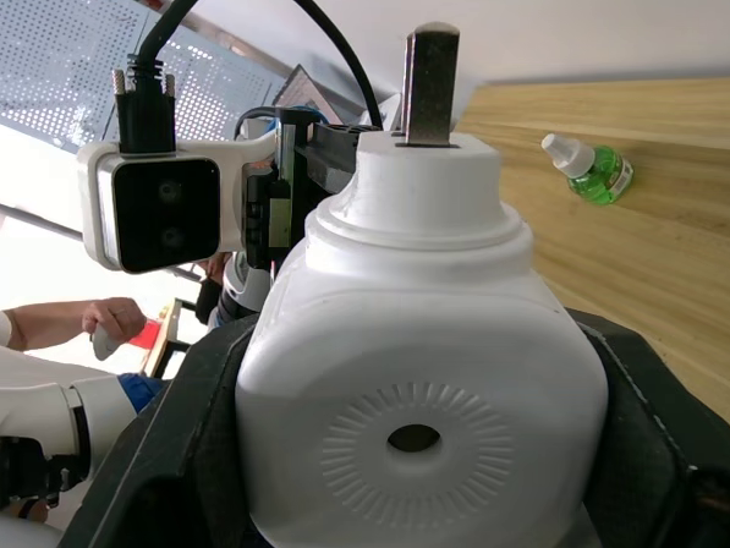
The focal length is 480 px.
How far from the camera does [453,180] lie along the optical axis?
66mm

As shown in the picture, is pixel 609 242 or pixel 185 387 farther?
pixel 609 242

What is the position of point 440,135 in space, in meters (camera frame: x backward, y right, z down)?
(-0.074, 0.012, -0.021)

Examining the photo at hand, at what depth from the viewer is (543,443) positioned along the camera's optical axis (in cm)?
7.1

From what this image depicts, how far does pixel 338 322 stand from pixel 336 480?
0.091 ft

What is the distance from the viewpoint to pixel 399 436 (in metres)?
0.075

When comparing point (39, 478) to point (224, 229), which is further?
point (39, 478)

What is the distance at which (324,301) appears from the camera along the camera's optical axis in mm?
67

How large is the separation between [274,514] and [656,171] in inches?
18.12

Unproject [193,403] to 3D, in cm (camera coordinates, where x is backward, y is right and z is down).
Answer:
(-6.6, -2.4, 1.8)

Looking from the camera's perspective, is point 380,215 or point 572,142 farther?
point 572,142

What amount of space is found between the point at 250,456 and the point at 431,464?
28 mm

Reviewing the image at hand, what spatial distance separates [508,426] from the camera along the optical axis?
70 mm

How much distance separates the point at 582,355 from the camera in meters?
0.067

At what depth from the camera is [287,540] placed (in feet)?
0.260

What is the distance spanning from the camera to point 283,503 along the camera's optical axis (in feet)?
0.250

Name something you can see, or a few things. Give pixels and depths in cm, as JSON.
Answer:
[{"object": "wooden table", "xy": [657, 252], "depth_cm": 39.9}, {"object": "mosquito repellent heater", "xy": [418, 398], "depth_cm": 6.9}, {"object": "spare green bottle", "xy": [591, 169], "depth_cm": 43.1}]

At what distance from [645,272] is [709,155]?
10.4cm
